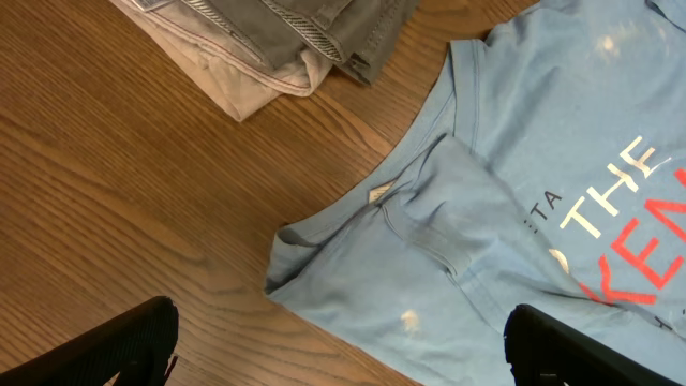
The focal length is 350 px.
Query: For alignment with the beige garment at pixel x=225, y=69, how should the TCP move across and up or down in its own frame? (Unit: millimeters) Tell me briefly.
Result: Move the gripper 84 millimeters left and 43 millimeters up.
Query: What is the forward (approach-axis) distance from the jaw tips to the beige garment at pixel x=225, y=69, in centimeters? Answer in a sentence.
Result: Along the gripper's pointing direction, the beige garment at pixel x=225, y=69 lies ahead of the fingertips by 19.0 centimeters.
